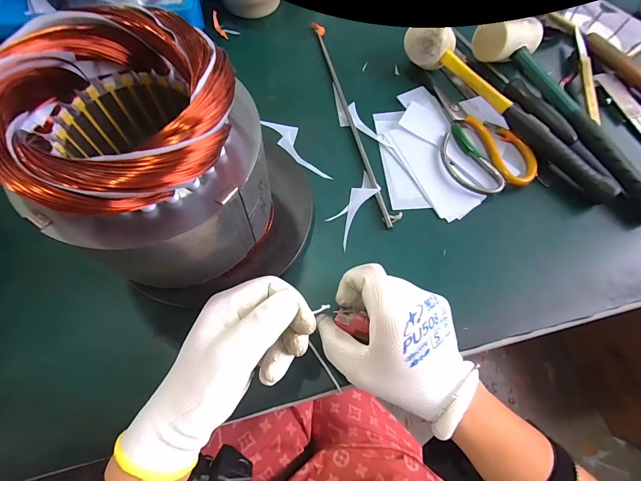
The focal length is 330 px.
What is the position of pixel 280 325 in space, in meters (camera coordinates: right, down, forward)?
(-0.026, 0.057, 0.218)

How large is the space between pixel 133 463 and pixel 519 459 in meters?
0.261

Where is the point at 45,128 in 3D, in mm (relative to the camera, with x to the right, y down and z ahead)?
(-164, -67, 195)

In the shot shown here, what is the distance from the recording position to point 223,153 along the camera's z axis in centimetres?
20.5

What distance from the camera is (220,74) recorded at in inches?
7.04

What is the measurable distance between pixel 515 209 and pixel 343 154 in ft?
0.638

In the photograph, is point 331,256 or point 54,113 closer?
point 54,113

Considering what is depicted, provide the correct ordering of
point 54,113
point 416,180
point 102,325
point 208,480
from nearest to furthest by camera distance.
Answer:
point 54,113
point 208,480
point 102,325
point 416,180

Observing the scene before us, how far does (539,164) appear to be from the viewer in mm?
358

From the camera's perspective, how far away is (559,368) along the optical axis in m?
0.975

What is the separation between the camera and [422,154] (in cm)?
36.7

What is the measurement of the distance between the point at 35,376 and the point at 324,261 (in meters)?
0.267

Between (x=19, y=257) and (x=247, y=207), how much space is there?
0.256 metres

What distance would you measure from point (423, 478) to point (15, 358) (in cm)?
43.2

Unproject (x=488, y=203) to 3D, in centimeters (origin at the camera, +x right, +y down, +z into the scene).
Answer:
(18.0, -3.9, 34.9)

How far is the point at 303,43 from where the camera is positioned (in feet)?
1.466

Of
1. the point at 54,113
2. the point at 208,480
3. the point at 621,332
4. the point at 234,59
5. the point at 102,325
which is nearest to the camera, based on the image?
the point at 54,113

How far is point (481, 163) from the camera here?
0.358 m

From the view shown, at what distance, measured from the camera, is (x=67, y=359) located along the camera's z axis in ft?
0.937

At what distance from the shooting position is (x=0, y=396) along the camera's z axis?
0.880 ft

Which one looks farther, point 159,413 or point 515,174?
point 515,174

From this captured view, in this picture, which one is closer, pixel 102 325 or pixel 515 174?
pixel 102 325

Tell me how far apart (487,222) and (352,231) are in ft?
0.470
